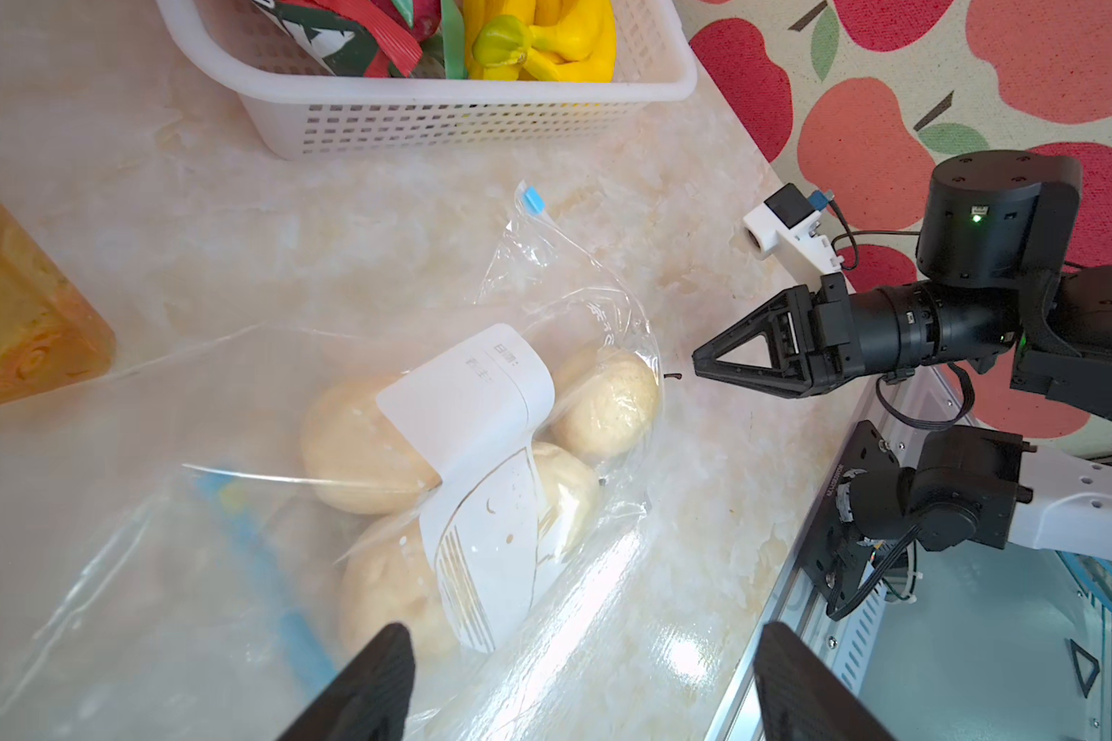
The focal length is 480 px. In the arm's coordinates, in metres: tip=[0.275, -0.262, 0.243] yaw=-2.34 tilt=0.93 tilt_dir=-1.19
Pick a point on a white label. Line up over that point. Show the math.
White label: at (468, 397)
Spot straight below the gripper: (438, 601)
Gap right in the image ≈ -0.003 m
Gap up in the image ≈ 0.076 m
Image right, in the arm's axes = (cos(yaw), sin(yaw)) = (cos(-2.34), sin(-2.34)) = (-0.696, -0.718)
Image up, in the arm's axes = (-sin(yaw), cos(yaw)) = (0.718, -0.696)
Move = gap right × image right + gap up × image up = -0.003 × (-0.696, -0.718) + 0.076 × (0.718, -0.696) = (0.057, -0.051) m
New position = tip + move = (0.275, -0.262) + (0.057, -0.051) = (0.332, -0.313) m
Length of the move = √(0.057² + (-0.051)²) = 0.076 m
Lined up before the move (within 0.02 m)? 0.076 ≥ 0.02, so no
